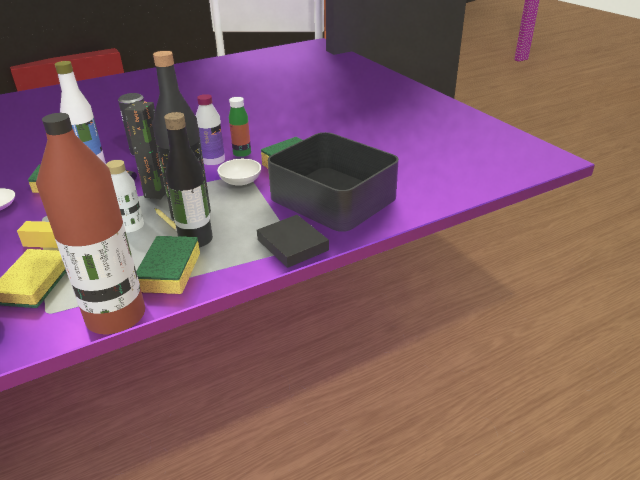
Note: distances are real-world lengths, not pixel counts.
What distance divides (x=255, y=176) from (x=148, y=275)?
35.8 centimetres

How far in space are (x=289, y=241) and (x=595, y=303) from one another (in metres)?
1.25

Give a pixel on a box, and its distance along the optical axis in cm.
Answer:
[292, 240], 94.9 cm

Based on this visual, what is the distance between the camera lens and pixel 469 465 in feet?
4.31

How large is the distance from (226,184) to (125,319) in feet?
1.42

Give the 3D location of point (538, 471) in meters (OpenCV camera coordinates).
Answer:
(0.506, 0.536, 1.299)

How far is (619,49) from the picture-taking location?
394.1 centimetres

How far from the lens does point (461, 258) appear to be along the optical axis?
1.98 metres

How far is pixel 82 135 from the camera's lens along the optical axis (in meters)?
1.16

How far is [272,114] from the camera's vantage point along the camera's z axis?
1467mm

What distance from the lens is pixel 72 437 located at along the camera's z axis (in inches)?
55.04

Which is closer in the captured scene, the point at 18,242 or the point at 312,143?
the point at 18,242

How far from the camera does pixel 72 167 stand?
0.67 meters

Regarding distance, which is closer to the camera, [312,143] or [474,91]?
[312,143]

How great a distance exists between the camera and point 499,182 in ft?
3.77

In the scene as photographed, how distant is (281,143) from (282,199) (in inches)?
7.93

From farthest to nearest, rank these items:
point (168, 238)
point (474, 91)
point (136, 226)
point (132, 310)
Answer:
1. point (474, 91)
2. point (136, 226)
3. point (168, 238)
4. point (132, 310)

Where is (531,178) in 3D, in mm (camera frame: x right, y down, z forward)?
(437, -127, 1159)
